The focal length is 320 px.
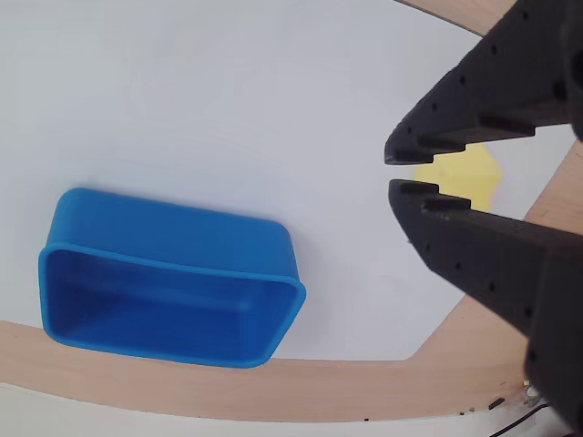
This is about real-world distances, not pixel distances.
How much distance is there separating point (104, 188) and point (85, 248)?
0.266 ft

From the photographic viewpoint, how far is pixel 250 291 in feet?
1.306

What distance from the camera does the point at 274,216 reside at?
332 mm

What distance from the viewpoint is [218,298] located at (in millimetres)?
402

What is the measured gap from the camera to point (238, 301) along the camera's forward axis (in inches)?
16.03

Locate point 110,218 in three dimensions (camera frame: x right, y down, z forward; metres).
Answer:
(-0.134, -0.018, 0.273)

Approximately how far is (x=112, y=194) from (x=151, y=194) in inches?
1.34

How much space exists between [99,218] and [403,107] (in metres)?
0.275

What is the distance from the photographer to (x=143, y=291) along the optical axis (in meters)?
0.385

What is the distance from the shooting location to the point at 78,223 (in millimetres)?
260

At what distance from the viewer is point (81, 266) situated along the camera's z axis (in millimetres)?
357

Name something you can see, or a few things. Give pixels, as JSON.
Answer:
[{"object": "cube", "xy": [470, 178]}, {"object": "bin", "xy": [173, 233]}]

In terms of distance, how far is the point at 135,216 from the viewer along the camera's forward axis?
28.3 cm

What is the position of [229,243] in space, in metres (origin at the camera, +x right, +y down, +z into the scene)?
(-0.034, 0.004, 0.291)
